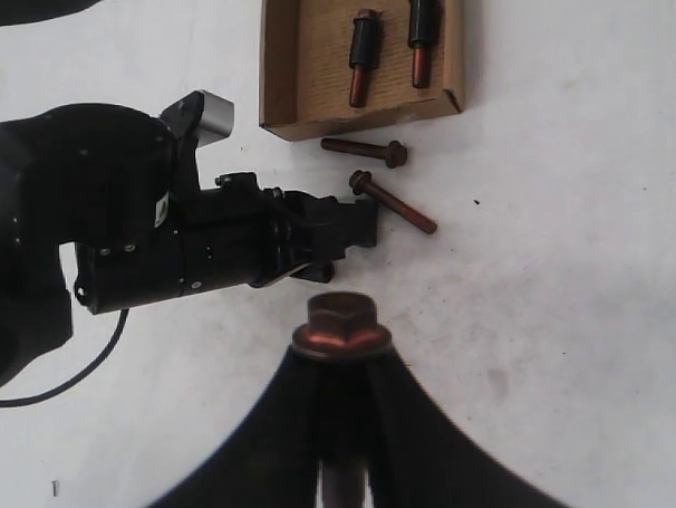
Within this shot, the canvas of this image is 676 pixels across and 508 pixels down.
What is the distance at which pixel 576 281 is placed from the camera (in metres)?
0.336

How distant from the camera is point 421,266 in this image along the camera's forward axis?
384mm

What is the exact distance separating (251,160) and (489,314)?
237 millimetres

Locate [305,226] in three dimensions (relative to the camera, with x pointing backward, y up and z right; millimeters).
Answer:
(-316, 16, -19)

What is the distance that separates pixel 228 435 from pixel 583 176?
1.066ft

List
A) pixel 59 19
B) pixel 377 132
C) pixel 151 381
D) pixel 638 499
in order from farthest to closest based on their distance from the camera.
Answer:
pixel 59 19
pixel 151 381
pixel 377 132
pixel 638 499

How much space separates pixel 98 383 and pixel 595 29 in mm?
501

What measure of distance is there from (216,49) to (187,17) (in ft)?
0.189

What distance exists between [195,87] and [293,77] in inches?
4.56

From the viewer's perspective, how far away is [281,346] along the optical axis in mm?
431

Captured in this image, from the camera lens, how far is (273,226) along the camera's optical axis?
32.0cm

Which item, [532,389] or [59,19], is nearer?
[532,389]

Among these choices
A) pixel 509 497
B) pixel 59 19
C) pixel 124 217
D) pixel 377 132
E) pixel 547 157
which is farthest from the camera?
pixel 59 19

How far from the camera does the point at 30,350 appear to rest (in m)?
0.280

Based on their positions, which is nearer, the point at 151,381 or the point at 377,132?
the point at 377,132

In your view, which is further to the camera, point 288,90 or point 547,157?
point 288,90

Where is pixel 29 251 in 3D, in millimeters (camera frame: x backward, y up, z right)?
(-258, 1, -144)

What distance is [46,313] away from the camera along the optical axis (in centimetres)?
28.0

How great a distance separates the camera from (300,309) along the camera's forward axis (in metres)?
0.426

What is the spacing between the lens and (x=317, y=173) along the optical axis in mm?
435

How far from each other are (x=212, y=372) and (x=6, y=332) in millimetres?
211

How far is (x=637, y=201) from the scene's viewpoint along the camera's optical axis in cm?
32.5

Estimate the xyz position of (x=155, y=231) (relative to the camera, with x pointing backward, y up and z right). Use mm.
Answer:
(-288, 12, -96)
